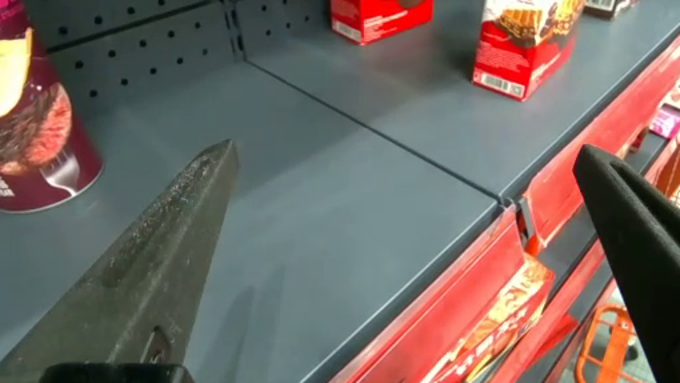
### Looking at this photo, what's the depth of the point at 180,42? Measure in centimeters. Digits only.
35.5

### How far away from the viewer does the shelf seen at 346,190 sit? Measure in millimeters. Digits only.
270

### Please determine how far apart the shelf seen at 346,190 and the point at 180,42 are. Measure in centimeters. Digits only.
19.5

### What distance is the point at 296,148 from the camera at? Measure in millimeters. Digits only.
298

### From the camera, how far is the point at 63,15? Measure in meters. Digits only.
0.306

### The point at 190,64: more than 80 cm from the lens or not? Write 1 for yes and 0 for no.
0

